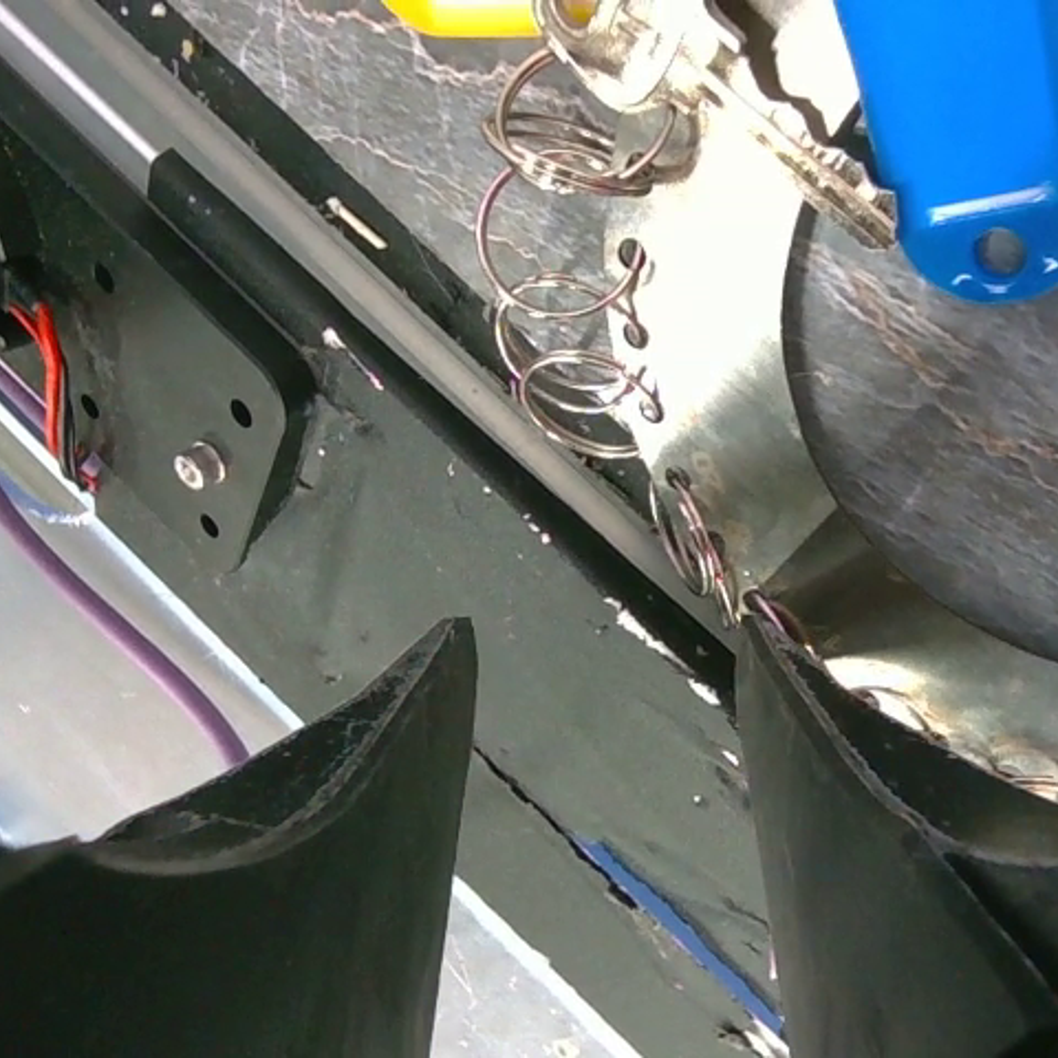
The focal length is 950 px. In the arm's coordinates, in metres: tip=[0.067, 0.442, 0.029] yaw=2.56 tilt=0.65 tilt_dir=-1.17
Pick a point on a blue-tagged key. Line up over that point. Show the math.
Blue-tagged key: at (968, 65)
Going straight down, the gripper lands at: (675, 574)
Error right in the image ≈ 0.040 m
Error up in the image ≈ 0.084 m
Image right, in the arm's axes = (cos(yaw), sin(yaw)) = (cos(2.56), sin(2.56)) = (-0.836, 0.549)
Image up, in the arm's axes = (-sin(yaw), cos(yaw)) = (-0.549, -0.836)
Move = error right × image right + error up × image up = 0.040 × (-0.836, 0.549) + 0.084 × (-0.549, -0.836) = (-0.080, -0.048) m
Target = tip + move = (0.067, 0.442) + (-0.080, -0.048) = (-0.013, 0.394) m
Distance to move = √((-0.080)² + (-0.048)²) = 0.093 m
Already lined up (within 0.02 m)? 0.093 ≥ 0.02, so no
